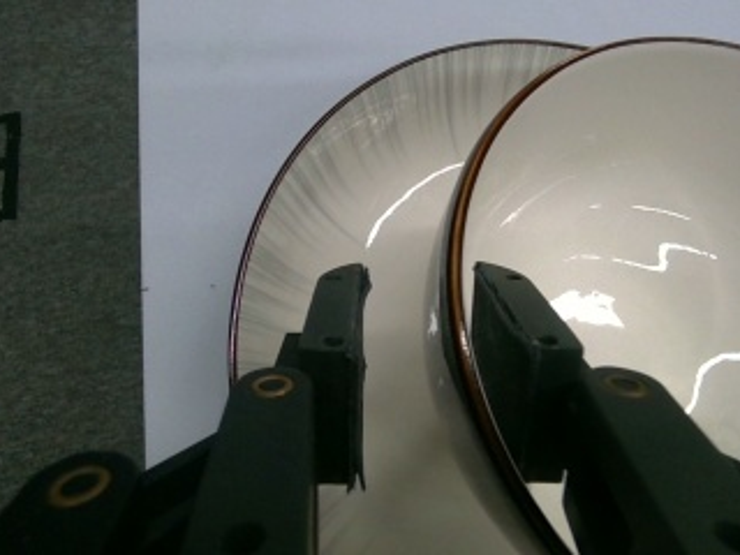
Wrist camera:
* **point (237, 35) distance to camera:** 176 millimetres
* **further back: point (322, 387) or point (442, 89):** Point (442, 89)
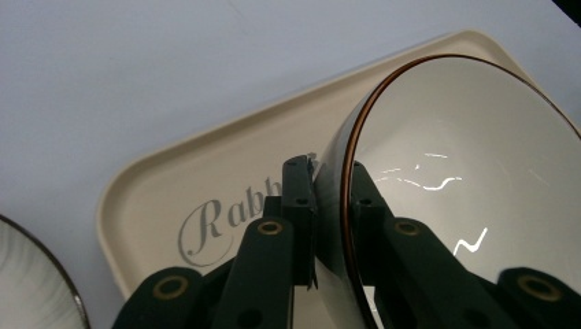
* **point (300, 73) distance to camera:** 231 millimetres
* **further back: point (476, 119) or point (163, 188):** Point (163, 188)
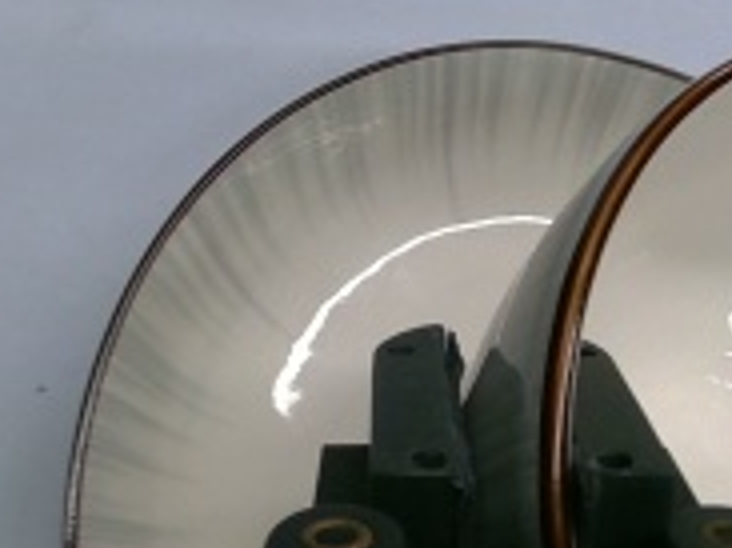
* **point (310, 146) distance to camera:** 156 millimetres
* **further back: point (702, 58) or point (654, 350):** Point (702, 58)
